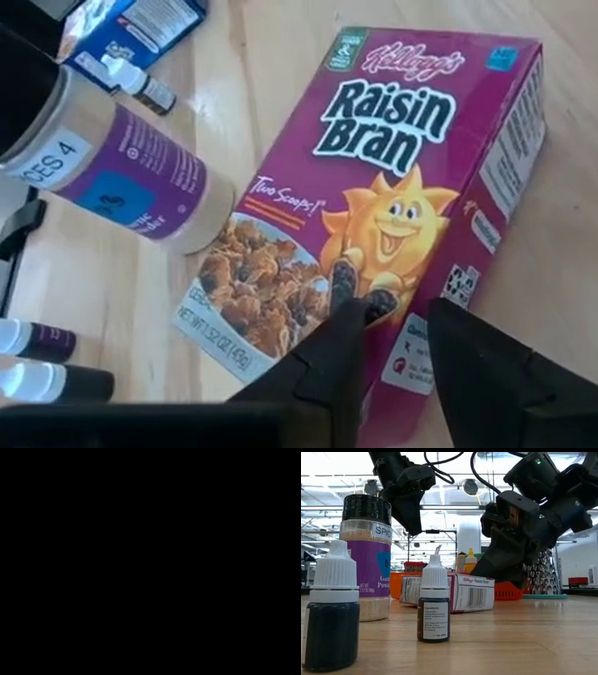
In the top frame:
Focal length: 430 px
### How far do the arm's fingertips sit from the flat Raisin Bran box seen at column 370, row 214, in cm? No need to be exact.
Approx. 3 cm.

